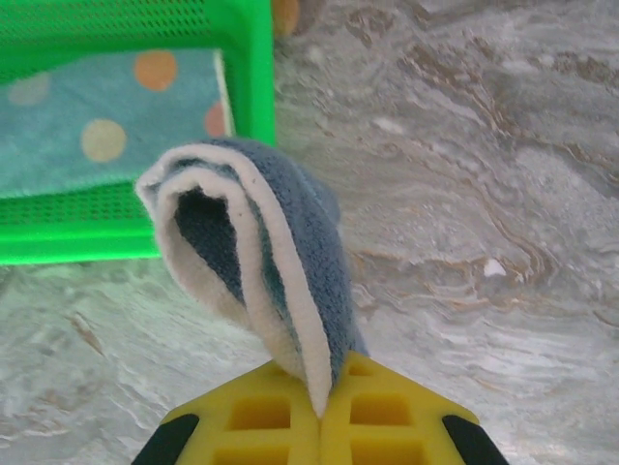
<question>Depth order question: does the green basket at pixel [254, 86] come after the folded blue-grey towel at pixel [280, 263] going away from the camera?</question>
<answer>Yep.</answer>
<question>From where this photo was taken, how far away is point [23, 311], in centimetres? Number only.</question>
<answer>37.4</answer>
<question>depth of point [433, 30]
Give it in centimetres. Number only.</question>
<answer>41.1</answer>
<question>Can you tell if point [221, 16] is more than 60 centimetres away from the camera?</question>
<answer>Nope.</answer>
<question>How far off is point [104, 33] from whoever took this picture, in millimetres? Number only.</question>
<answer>379</answer>
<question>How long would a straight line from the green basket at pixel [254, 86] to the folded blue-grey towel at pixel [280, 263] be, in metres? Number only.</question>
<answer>0.267</answer>
